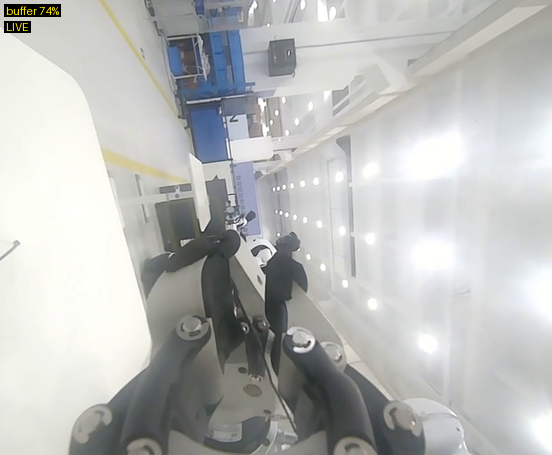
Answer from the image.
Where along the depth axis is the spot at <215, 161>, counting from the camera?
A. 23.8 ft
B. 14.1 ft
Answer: A
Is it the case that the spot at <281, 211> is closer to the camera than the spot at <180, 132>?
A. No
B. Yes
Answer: A
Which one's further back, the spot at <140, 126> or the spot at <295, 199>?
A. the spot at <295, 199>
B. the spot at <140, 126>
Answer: A
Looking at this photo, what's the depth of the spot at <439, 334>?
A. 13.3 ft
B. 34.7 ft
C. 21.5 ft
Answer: C
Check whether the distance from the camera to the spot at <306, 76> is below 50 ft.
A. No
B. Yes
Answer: B
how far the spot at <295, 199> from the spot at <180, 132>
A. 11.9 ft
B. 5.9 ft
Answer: A
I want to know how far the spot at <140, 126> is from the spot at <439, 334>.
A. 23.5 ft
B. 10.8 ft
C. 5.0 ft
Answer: A
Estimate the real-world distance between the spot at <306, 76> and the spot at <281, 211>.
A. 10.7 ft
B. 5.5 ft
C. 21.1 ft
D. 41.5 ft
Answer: A
